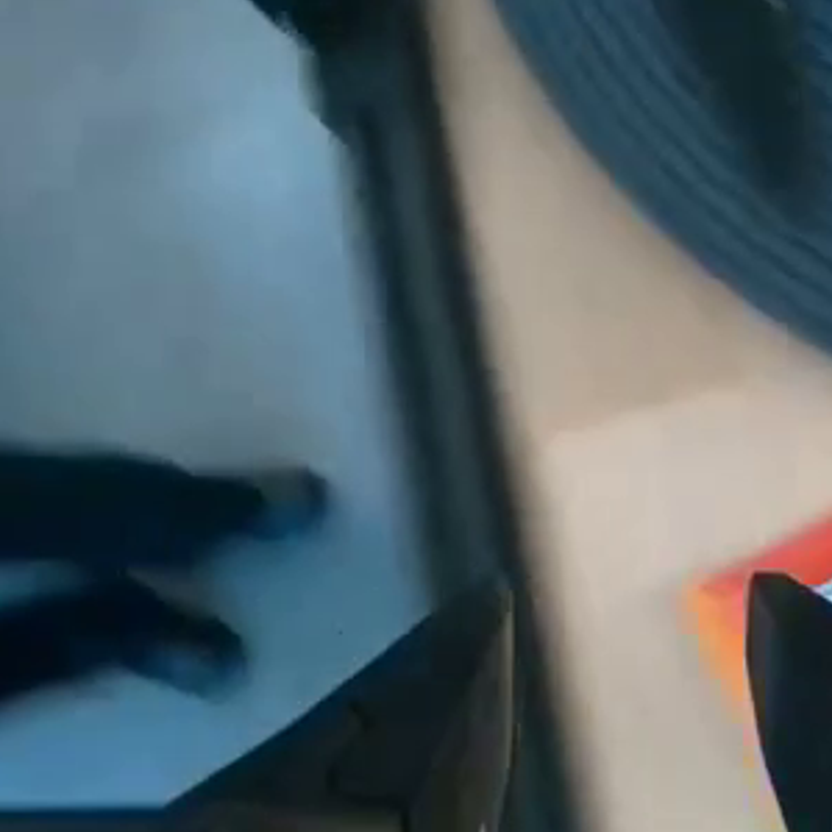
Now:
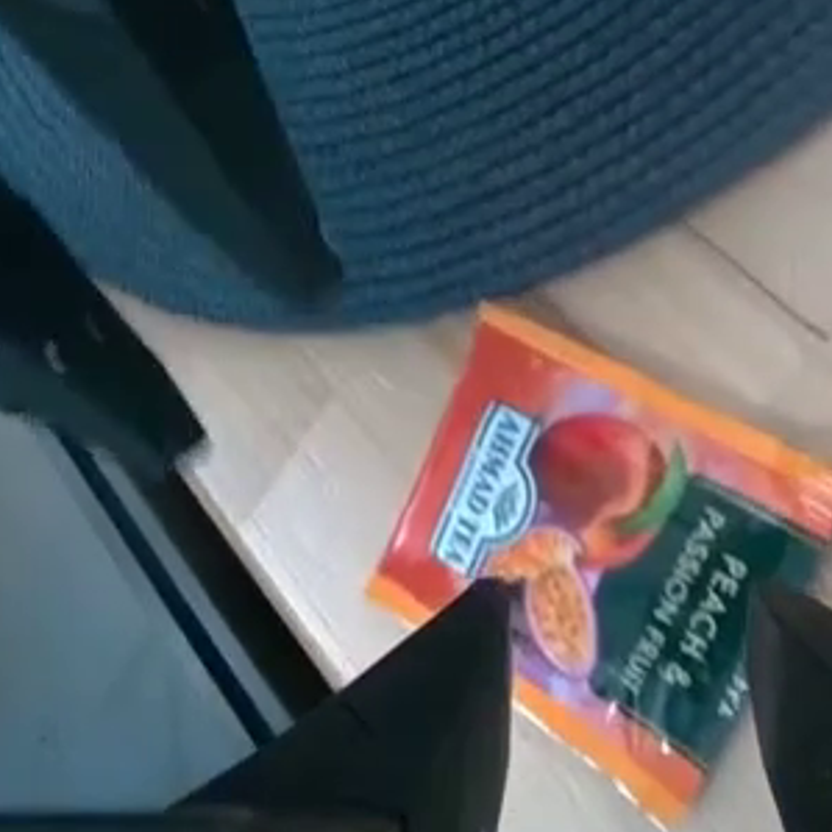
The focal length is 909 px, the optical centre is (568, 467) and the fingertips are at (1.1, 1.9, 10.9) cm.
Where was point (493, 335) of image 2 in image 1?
out of view
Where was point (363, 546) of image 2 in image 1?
[686, 548]
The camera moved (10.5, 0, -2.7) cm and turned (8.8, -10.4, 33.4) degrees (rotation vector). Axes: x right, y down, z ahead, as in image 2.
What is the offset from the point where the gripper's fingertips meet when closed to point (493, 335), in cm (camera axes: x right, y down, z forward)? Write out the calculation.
In image 1: out of view, so can't triangulate
Depth ≈ 17.1 cm
Right of the camera = (x - centre x) * depth / focal length = (493 - 568) * 17.1 / 909 = -1.4 cm
Down from the camera = (y - centre y) * depth / focal length = (335 - 467) * 17.1 / 909 = -2.5 cm
From the fingertips = (right, down, depth) - fingertips = (-1.4, -2.5, 17.1) - (1.1, 1.9, 10.9) = (-2.5, -4.4, 6.2) cm
Between the fingers? no
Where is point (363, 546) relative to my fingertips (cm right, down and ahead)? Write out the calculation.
In image 1: (686, 548)
Lens distortion: small
With the camera's turn undone = (686, 548) rotated by (-8.8, 10.4, -33.4) degrees = (923, 557)
Shift in x = 923 - 363 = 560 px
Pixels from centre = 923 - 568 = 355 px
Depth = (focal length * move right - pixels from centre * move ahead) / shift = (909 * 10.5 - 355 * (-2.7)) / 560 = (9544.5 - (-958.5)) / 560 = 10503 / 560 = 18.8 cm
Right of the camera = (x - centre x) * depth / focal length = (363 - 568) * 18.8 / 909 = -4.2 cm
Down from the camera = (y - centre y) * depth / focal length = (546 - 467) * 18.8 / 909 = 1.6 cm
From the fingertips = (right, down, depth) - fingertips = (-4.2, 1.6, 18.8) - (1.1, 1.9, 10.9) = (-5.3, -0.3, 7.9) cm
Between the fingers? no
